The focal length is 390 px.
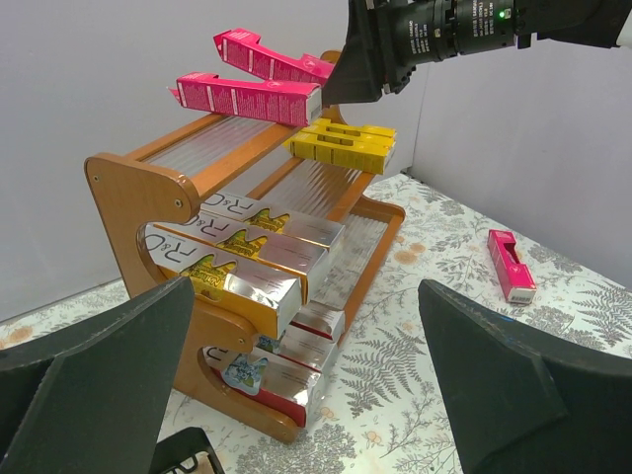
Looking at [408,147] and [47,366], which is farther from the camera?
[408,147]

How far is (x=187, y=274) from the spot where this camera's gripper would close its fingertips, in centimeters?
23.5

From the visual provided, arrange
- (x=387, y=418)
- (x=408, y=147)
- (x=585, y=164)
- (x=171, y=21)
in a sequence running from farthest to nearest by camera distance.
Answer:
(x=408, y=147), (x=585, y=164), (x=171, y=21), (x=387, y=418)

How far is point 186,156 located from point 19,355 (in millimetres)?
295

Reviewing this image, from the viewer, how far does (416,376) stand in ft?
1.64

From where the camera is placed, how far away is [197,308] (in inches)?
13.96

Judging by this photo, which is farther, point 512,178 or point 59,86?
point 512,178

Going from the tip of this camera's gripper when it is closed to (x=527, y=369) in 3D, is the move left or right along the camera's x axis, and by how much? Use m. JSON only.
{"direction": "right", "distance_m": 0.045}

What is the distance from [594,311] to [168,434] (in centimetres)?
63.5

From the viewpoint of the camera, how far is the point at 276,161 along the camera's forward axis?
704mm

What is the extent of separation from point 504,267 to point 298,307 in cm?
42.6

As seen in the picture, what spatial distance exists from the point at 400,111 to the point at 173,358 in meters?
0.85

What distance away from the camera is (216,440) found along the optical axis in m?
0.43

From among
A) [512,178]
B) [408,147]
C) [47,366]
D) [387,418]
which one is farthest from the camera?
[408,147]

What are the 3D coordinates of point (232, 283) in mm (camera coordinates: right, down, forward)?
(-67, 38, 344)

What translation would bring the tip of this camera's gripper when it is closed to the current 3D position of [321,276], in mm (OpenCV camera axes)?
(15, 18, 242)

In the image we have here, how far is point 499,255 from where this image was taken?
662 mm

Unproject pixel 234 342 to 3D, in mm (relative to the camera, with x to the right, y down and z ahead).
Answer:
(-68, 94, 358)

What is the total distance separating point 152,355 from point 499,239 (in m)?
0.70

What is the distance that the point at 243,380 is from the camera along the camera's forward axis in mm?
423

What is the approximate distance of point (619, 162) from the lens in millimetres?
625

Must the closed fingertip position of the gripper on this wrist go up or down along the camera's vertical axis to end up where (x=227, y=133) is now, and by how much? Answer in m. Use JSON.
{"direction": "up", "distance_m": 0.126}

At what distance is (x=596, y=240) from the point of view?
2.266ft

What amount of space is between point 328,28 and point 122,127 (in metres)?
0.38

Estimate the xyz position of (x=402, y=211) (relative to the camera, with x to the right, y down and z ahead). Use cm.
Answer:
(18.3, -5.6, 75.3)

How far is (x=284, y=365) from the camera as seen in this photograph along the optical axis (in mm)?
431
